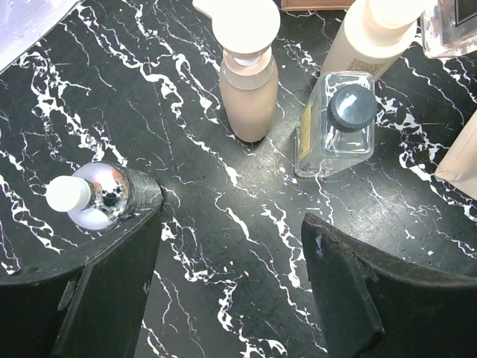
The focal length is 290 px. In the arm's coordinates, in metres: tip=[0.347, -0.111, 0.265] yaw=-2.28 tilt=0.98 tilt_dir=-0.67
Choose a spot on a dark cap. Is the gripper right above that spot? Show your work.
Dark cap: at (352, 110)
Spot straight below the gripper: (242, 215)
Gap right in the picture ≈ 0.088 m
Gap up in the picture ≈ 0.081 m
Picture right, in the arm's axes = (cos(yaw), sin(yaw)) = (cos(-2.28), sin(-2.28)) = (-0.651, -0.759)
Picture up, in the arm's axes = (-sin(yaw), cos(yaw)) = (0.759, -0.651)
Move = gap right * picture right + gap up * picture up = 0.088 * (-0.651, -0.759) + 0.081 * (0.759, -0.651) = (0.004, -0.120) m
Goal = tip + move = (0.347, -0.111) + (0.004, -0.120) = (0.351, -0.231) m
Distance to move = sqrt(0.004^2 + (-0.120)^2) = 0.120 m
Lined up (within 0.02 m)? 0.120 >= 0.02, so no
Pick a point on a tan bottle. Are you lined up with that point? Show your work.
Tan bottle: at (378, 29)
Spot straight below the gripper: (242, 215)
Gap right in the picture ≈ 0.126 m
Gap up in the picture ≈ 0.168 m
Picture right, in the arm's axes = (cos(yaw), sin(yaw)) = (cos(-2.28), sin(-2.28)) = (-0.651, -0.759)
Picture up, in the arm's axes = (-sin(yaw), cos(yaw)) = (0.759, -0.651)
Move = gap right * picture right + gap up * picture up = 0.126 * (-0.651, -0.759) + 0.168 * (0.759, -0.651) = (0.045, -0.205) m
Goal = tip + move = (0.347, -0.111) + (0.045, -0.205) = (0.392, -0.316) m
Distance to move = sqrt(0.045^2 + (-0.205)^2) = 0.210 m
Lined up (within 0.02 m)? 0.210 >= 0.02, so no
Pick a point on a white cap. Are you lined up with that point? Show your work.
White cap: at (68, 193)
Spot straight below the gripper: (242, 215)
Gap right in the picture ≈ -0.142 m
Gap up in the picture ≈ 0.018 m
Picture right, in the arm's axes = (cos(yaw), sin(yaw)) = (cos(-2.28), sin(-2.28)) = (-0.651, -0.759)
Picture up, in the arm's axes = (-sin(yaw), cos(yaw)) = (0.759, -0.651)
Move = gap right * picture right + gap up * picture up = -0.142 * (-0.651, -0.759) + 0.018 * (0.759, -0.651) = (0.106, 0.096) m
Goal = tip + move = (0.347, -0.111) + (0.106, 0.096) = (0.453, -0.015) m
Distance to move = sqrt(0.106^2 + 0.096^2) = 0.143 m
Lined up (within 0.02 m)? 0.143 >= 0.02, so no
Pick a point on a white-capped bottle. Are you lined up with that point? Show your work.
White-capped bottle: at (105, 193)
Spot straight below the gripper: (242, 215)
Gap right in the picture ≈ -0.126 m
Gap up in the picture ≈ 0.021 m
Picture right, in the arm's axes = (cos(yaw), sin(yaw)) = (cos(-2.28), sin(-2.28)) = (-0.651, -0.759)
Picture up, in the arm's axes = (-sin(yaw), cos(yaw)) = (0.759, -0.651)
Move = gap right * picture right + gap up * picture up = -0.126 * (-0.651, -0.759) + 0.021 * (0.759, -0.651) = (0.098, 0.082) m
Goal = tip + move = (0.347, -0.111) + (0.098, 0.082) = (0.445, -0.029) m
Distance to move = sqrt(0.098^2 + 0.082^2) = 0.128 m
Lined up (within 0.02 m)? 0.128 >= 0.02, so no
